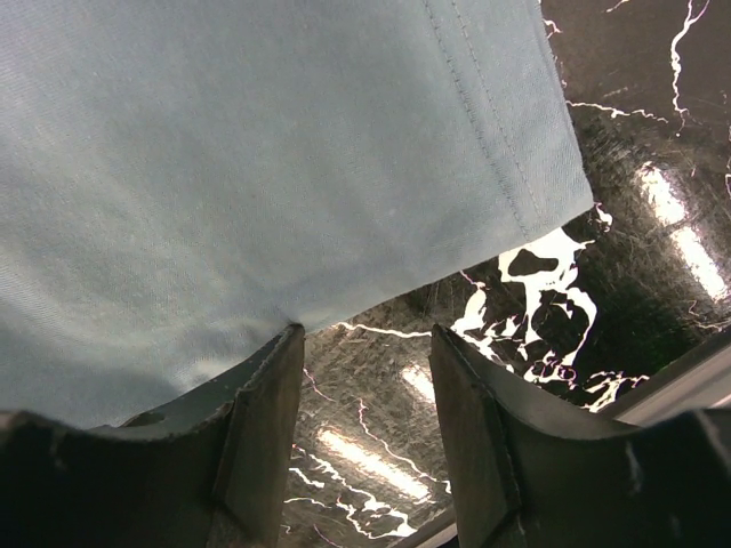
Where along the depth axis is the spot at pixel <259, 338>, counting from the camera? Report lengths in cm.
Estimated at 14.7 centimetres.

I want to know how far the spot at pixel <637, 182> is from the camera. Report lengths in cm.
It's 14.2 centimetres away.

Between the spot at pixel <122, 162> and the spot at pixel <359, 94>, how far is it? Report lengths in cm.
6.4 centimetres or so.

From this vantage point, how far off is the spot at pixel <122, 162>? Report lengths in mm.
Roughly 115 millimetres from the viewpoint.

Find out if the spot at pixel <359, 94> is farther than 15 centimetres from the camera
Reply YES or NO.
NO

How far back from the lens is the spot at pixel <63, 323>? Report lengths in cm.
The depth is 13.3 centimetres.

